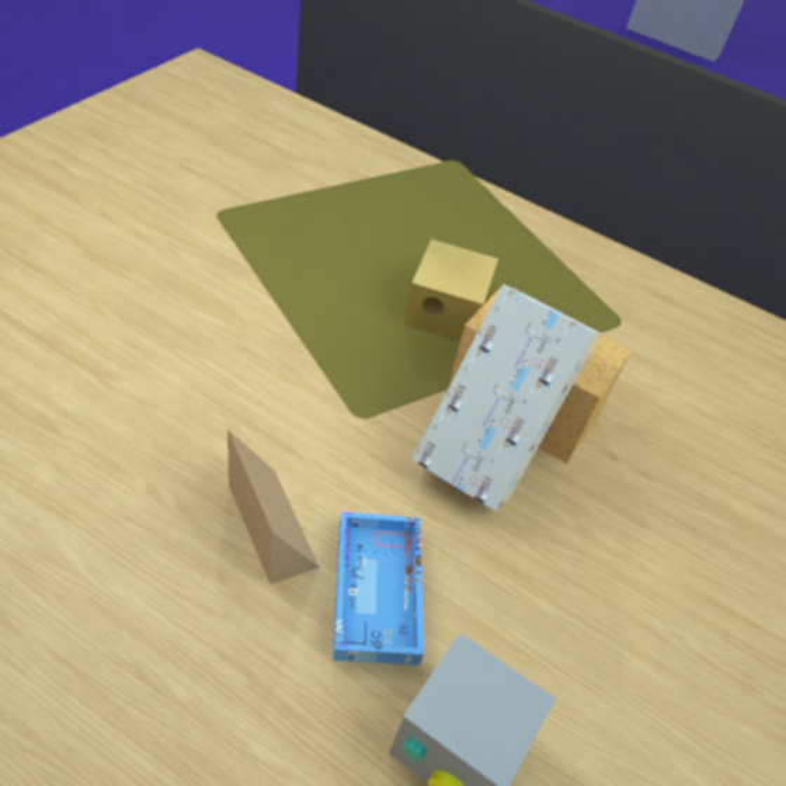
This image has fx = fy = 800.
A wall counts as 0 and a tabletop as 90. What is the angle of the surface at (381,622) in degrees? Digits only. 90
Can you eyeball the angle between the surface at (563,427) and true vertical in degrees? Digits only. 0
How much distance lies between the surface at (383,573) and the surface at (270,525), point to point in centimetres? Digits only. 11
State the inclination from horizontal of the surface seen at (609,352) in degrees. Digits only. 0
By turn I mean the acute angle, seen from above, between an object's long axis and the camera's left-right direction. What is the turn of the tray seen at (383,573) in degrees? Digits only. 90
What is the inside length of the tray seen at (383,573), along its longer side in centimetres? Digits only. 10
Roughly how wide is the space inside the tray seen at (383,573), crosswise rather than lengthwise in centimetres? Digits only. 5
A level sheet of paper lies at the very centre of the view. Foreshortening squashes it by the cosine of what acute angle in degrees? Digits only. 43
